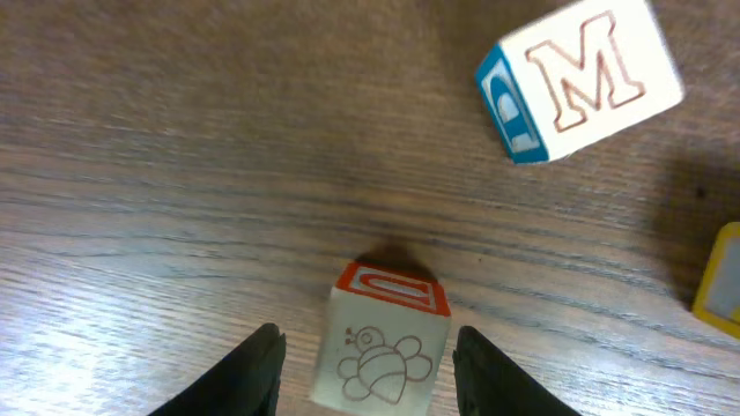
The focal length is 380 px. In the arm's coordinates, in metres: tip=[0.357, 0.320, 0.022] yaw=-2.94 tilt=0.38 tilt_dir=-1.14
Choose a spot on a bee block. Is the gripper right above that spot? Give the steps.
Bee block: pixel (389, 310)
Spot straight below the gripper: (365, 344)
Offset right in the picture: about 0.006 m
Offset up in the picture: about 0.010 m
Picture right, in the arm's axes = (cos(yaw), sin(yaw)) = (cos(-2.94), sin(-2.94)) = (-0.980, -0.200)
Picture up, in the arm's axes = (-sin(yaw), cos(yaw)) = (0.200, -0.980)
Move = offset right * picture right + offset up * picture up = 0.006 * (-0.980, -0.200) + 0.010 * (0.200, -0.980) = (-0.004, -0.011) m
Target = tip + move = (0.357, 0.320) + (-0.004, -0.011) = (0.353, 0.309) m
Distance to move = sqrt((-0.004)^2 + (-0.011)^2) = 0.012 m
Lined up (within 0.02 m)? 0.012 < 0.02, so yes
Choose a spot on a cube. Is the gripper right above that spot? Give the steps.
Cube: pixel (576, 76)
Spot straight below the gripper: (365, 344)
Offset right in the picture: about 0.048 m
Offset up in the picture: about 0.065 m
Picture right, in the arm's axes = (cos(yaw), sin(yaw)) = (cos(-2.94), sin(-2.94)) = (-0.980, -0.200)
Picture up, in the arm's axes = (-sin(yaw), cos(yaw)) = (0.200, -0.980)
Move = offset right * picture right + offset up * picture up = 0.048 * (-0.980, -0.200) + 0.065 * (0.200, -0.980) = (-0.034, -0.073) m
Target = tip + move = (0.357, 0.320) + (-0.034, -0.073) = (0.323, 0.247) m
Distance to move = sqrt((-0.034)^2 + (-0.073)^2) = 0.081 m
Lined up (within 0.02 m)? 0.081 >= 0.02, so no
